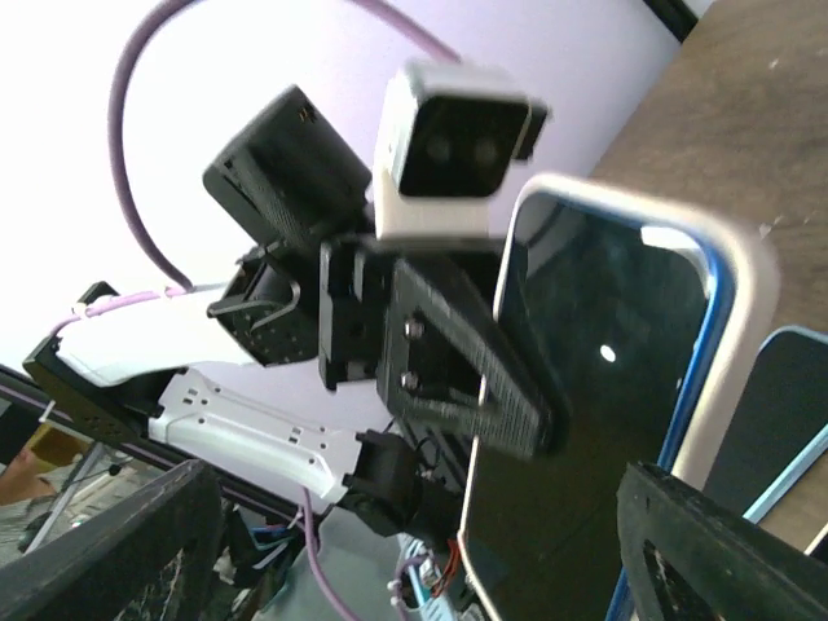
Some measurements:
The gripper should point straight at the white phone case located at (743, 298). How far must it move in each in-plane direction? Tell me briefly.
5.9 cm right and 3.5 cm up, roughly.

Based on this wrist cam shot, is the blue-rimmed slab located at (783, 414) left of where the TCP is now?
No.

How far must the end effector move forward until its tips are level with the white phone case located at (743, 298)? Tell me briefly.
1.3 cm or so.

The blue-rimmed slab located at (783, 414): still ahead of the fingertips after they advance 10 cm in the direction they face?
Yes.

